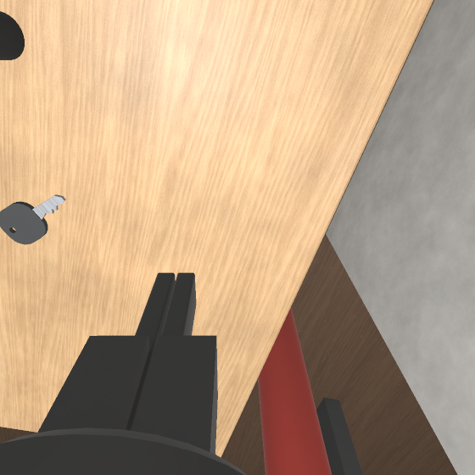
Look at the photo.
Q: Would a 17 cm advance of the TCP along its approach vector fall short of the key near [28, 220]? Reply YES or NO.
A: NO
Q: Distance-wise, which is closer to the fingertips: pixel [58, 116] or pixel [203, 297]?
A: It's pixel [203, 297] that's closer.
Q: From the wrist cam's point of view, where is the key near [28, 220] relative to the gripper's aim, horizontally and vertically, in centimeters? A rough figure will do.
A: About 10 cm left and 0 cm up.
Q: left shift needed to align gripper with pixel [105, 20]? Reply YES or NO.
A: YES
Q: How far should I advance the hand so its fingertips are level with pixel [105, 20], in centimeters? A rough figure will do.
A: That'd be 7 cm.
